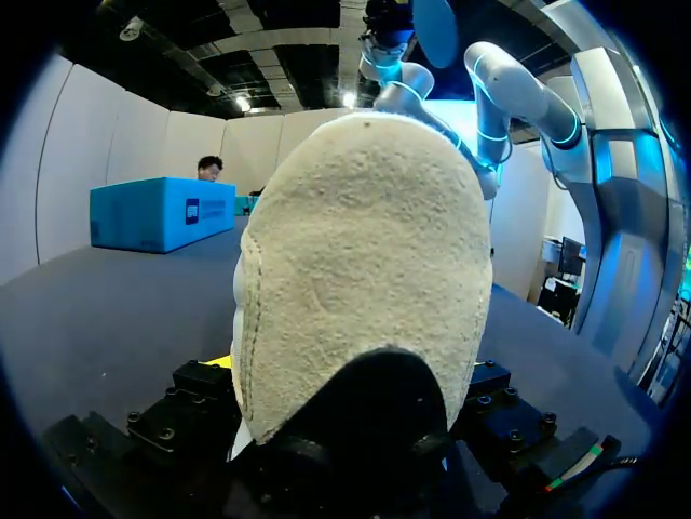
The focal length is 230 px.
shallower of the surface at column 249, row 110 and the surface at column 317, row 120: the surface at column 317, row 120
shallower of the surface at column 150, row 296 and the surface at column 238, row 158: the surface at column 150, row 296
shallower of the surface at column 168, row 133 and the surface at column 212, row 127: the surface at column 168, row 133
